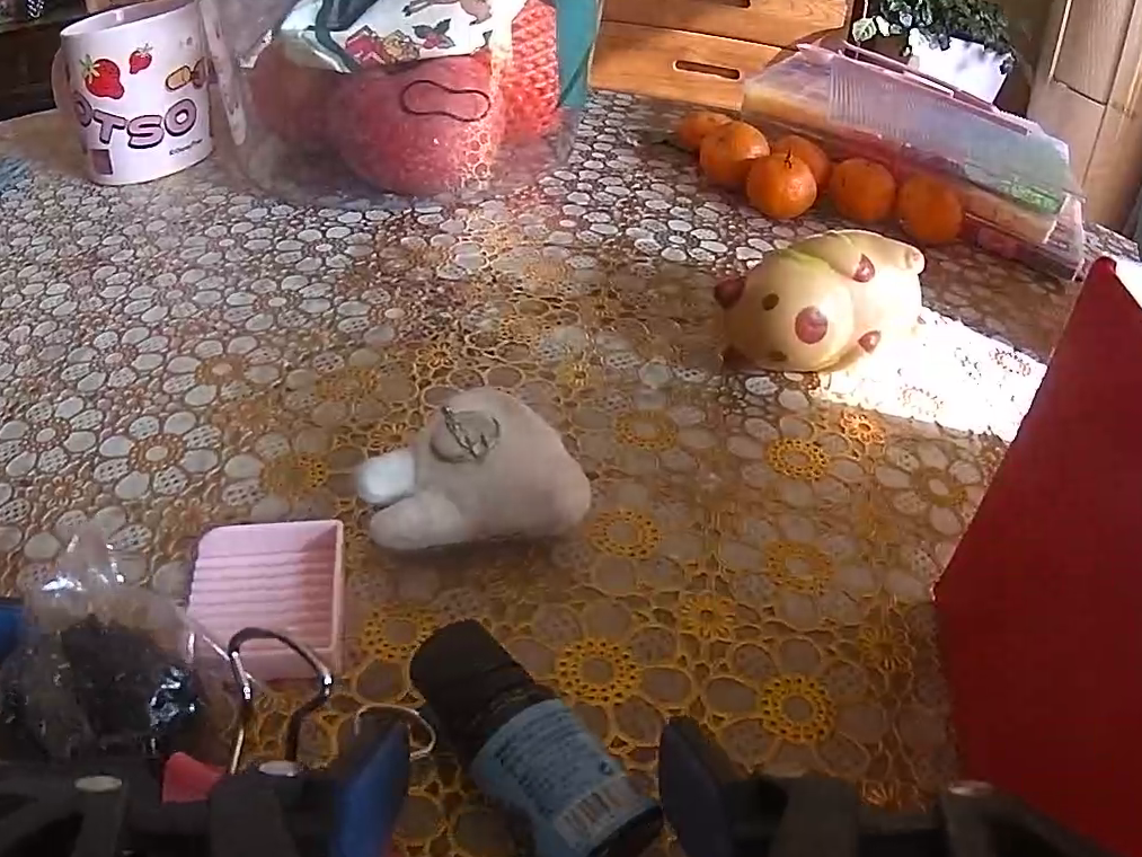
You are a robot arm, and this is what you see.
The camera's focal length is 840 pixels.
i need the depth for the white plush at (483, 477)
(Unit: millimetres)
208 mm

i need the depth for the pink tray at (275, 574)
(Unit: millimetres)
208 mm

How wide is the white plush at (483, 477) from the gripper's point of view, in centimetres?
5.5 cm

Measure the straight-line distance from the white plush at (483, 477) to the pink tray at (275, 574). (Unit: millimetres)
59 mm

